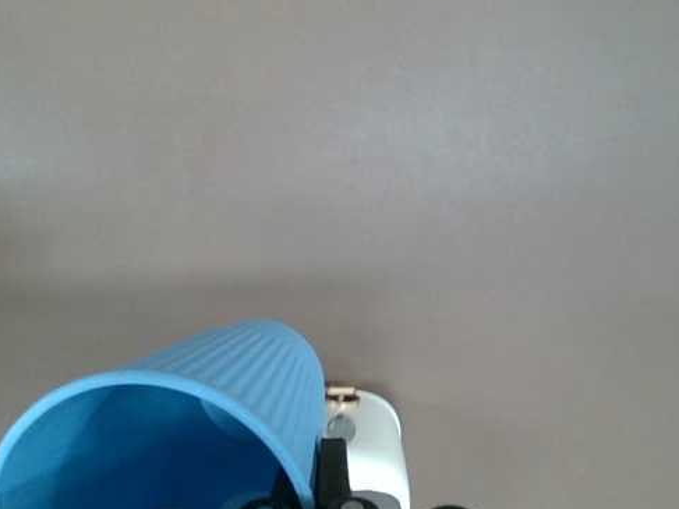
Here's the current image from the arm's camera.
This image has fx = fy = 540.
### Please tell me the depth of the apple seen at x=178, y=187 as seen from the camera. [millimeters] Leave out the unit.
Not visible

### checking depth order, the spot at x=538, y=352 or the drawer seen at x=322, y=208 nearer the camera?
Drawer not visible

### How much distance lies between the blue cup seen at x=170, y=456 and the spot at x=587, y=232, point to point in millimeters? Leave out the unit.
482

